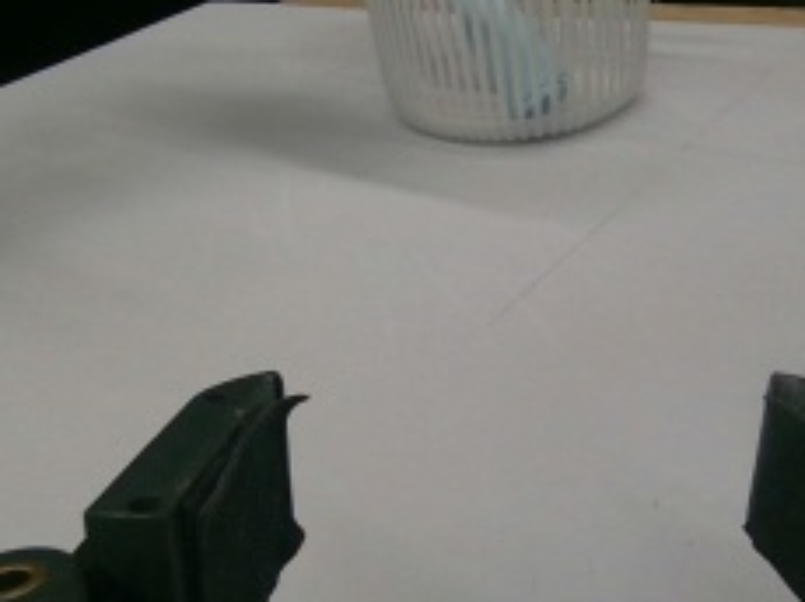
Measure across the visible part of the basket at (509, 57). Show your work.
Physical span ~ 11.8 cm
Edge pixels: (379, 64), (645, 64)
Span in the image = 645 - 379 = 266 px
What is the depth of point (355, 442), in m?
0.20
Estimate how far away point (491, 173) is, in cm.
31.4
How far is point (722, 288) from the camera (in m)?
0.23
